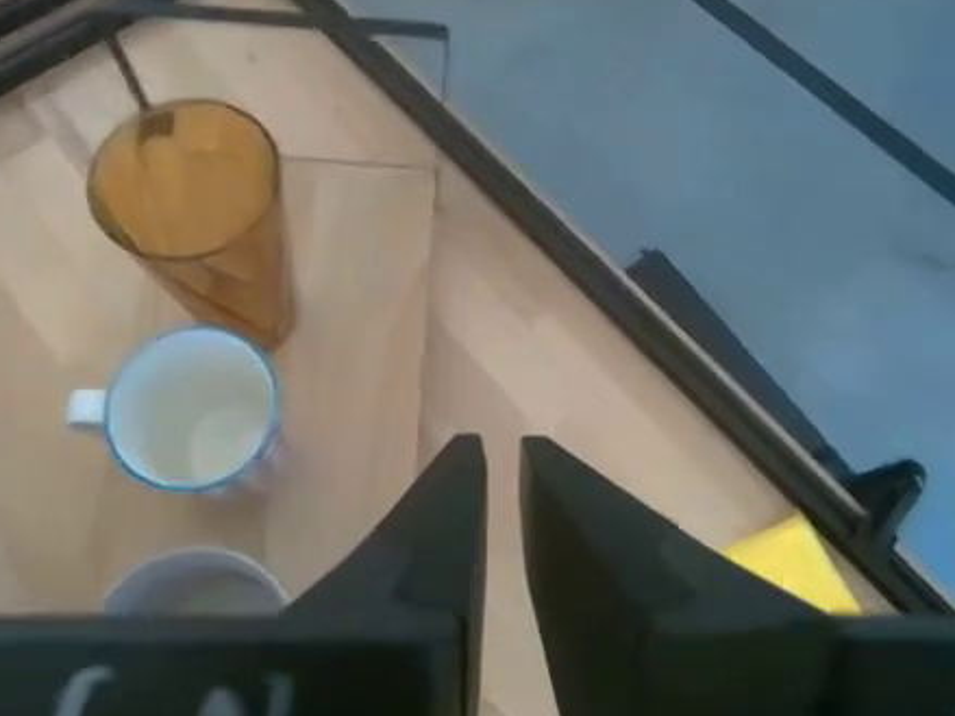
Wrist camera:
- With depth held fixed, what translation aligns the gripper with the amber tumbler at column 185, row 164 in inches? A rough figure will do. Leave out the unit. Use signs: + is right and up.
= [-6, 1]
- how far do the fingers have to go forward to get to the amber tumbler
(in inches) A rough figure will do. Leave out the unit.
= 11
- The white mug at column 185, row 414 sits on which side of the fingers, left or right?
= left
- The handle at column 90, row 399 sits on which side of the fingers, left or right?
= left
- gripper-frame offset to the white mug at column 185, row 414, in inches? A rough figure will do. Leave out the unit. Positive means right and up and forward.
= [-5, -4, 9]
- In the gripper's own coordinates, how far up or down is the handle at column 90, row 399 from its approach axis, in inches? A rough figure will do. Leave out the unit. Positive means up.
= -3
